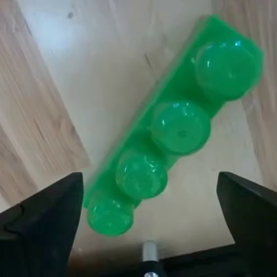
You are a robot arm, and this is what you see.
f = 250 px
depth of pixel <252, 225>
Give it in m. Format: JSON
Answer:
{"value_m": 0.083}
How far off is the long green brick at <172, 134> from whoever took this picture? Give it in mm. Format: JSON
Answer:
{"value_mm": 114}
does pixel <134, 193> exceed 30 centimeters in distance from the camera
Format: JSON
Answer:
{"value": false}
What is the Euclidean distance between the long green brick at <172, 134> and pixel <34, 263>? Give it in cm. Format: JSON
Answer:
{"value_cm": 7.5}
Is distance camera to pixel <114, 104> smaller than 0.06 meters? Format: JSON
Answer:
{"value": false}
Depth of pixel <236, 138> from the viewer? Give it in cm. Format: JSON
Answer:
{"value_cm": 15.5}
